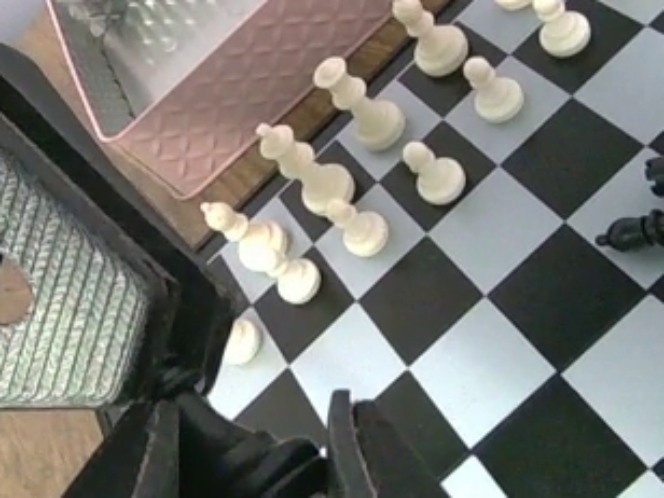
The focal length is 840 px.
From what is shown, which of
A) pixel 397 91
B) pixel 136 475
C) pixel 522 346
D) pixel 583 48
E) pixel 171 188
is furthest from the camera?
pixel 171 188

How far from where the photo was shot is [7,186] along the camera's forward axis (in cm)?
9.6

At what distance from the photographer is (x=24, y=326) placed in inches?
3.74

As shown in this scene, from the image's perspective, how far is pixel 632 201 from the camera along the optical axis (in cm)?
24.6

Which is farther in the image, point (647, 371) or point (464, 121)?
point (464, 121)

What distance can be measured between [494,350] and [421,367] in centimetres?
2.3

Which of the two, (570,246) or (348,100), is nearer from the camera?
(570,246)

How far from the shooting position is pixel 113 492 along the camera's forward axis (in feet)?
0.232

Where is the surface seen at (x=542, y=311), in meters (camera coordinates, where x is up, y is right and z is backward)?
(-0.017, 0.058, -0.247)

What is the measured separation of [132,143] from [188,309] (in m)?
0.254

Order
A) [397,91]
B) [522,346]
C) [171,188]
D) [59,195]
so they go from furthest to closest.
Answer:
[171,188] > [397,91] > [522,346] > [59,195]

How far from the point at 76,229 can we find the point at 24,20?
1.946 ft

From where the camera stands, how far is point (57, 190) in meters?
0.097

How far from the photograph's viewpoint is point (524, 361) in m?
0.243

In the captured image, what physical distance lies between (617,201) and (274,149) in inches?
4.18

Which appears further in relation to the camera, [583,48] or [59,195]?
[583,48]

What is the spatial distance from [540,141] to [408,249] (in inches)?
2.12

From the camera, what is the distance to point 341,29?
1.161 ft

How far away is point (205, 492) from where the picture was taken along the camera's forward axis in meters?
0.093

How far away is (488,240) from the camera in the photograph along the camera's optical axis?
26.6cm

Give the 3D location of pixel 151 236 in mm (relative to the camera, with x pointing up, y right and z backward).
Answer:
(2, -24, -109)

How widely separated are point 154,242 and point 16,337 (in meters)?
0.022

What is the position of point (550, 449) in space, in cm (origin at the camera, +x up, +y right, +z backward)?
(-5.0, 5.5, -22.9)
